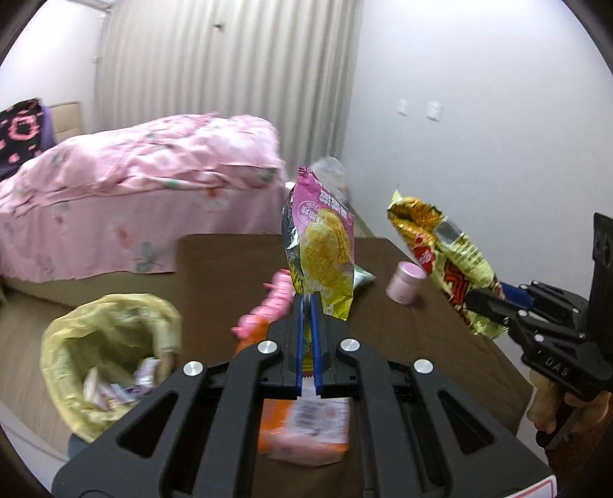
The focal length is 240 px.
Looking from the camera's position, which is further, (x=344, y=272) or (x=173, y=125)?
(x=173, y=125)

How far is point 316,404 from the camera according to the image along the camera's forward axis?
0.661ft

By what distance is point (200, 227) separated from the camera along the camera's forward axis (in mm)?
580

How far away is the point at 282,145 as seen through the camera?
217.5cm

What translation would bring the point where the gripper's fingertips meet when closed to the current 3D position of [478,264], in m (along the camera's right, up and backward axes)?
(0.129, 0.020, -0.008)

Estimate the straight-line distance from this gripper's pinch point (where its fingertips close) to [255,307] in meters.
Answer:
0.222

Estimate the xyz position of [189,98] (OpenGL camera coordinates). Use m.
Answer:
(-1.103, 1.411, -1.753)

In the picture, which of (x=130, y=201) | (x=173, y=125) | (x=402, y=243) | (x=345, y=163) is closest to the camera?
(x=130, y=201)

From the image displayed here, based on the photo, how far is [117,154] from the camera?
0.468 meters

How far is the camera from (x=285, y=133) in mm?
2117

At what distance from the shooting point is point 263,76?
5.817 feet

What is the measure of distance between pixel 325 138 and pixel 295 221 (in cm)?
231.4

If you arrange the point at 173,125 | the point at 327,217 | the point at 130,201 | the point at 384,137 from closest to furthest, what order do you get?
the point at 327,217
the point at 130,201
the point at 173,125
the point at 384,137

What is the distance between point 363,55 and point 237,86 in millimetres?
1196

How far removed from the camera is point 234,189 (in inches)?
21.66

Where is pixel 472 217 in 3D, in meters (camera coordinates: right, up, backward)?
(0.673, 0.107, -0.761)

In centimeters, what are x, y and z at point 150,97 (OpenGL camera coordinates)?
(-153.4, 147.1, -163.2)

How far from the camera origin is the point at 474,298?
13.5 centimetres

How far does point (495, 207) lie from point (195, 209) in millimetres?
980

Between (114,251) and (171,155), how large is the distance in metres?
0.354

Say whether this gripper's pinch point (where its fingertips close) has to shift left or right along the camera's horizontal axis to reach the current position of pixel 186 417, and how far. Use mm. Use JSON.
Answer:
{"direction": "left", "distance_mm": 30}

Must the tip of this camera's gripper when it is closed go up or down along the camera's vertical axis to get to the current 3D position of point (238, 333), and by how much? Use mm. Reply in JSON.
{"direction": "down", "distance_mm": 76}

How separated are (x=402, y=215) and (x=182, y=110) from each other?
95.58 inches

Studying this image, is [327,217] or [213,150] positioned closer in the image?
[327,217]

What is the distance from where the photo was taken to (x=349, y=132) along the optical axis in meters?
2.026

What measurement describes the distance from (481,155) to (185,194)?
1.019m

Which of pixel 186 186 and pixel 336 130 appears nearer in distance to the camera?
pixel 186 186
